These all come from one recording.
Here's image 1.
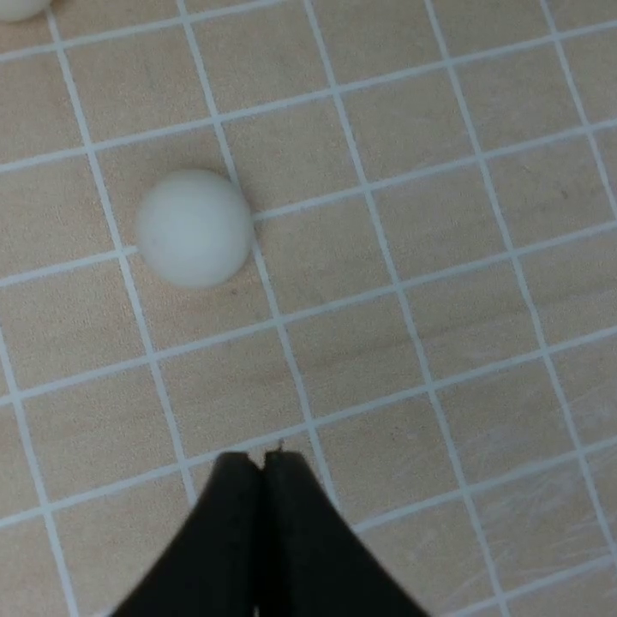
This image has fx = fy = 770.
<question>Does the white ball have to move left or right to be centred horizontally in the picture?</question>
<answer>Right</answer>
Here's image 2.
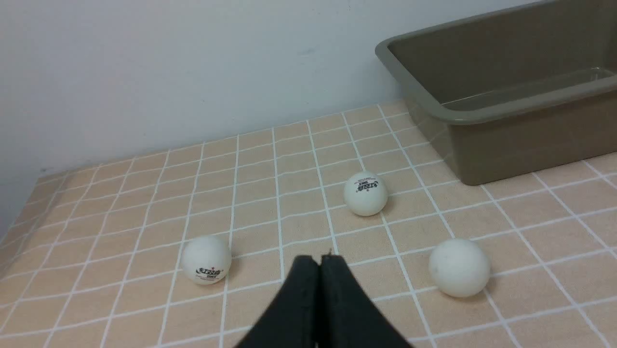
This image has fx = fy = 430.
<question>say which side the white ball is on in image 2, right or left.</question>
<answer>Right</answer>
